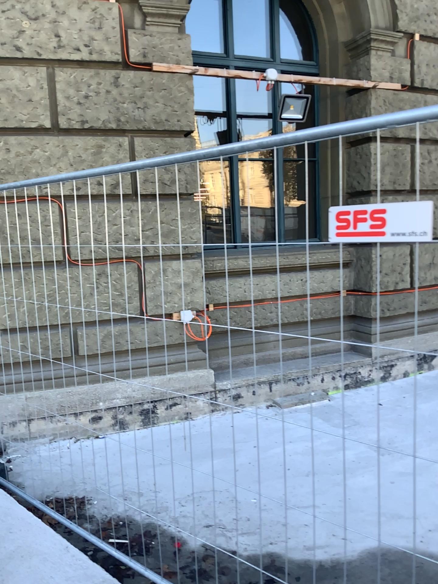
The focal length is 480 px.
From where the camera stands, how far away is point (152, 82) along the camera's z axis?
152 inches

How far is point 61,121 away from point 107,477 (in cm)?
266

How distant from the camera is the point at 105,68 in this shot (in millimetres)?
3771

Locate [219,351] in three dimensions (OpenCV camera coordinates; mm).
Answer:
(9, 626, 4594)

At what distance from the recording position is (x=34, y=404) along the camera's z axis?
150 inches

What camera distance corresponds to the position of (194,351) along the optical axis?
4.26m

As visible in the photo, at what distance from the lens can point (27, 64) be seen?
3.63m

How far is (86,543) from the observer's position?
2.56 metres

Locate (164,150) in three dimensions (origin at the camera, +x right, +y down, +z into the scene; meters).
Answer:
(-0.44, -1.11, 3.96)

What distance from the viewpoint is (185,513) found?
2920 mm

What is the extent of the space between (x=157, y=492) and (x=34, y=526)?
0.88 meters

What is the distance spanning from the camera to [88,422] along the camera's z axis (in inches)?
155

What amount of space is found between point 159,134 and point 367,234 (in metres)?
2.99

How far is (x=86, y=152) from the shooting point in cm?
380

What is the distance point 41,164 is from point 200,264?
1.90m

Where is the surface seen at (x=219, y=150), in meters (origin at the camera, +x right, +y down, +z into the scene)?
(0.00, -0.45, 1.59)

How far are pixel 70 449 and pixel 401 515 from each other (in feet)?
7.45
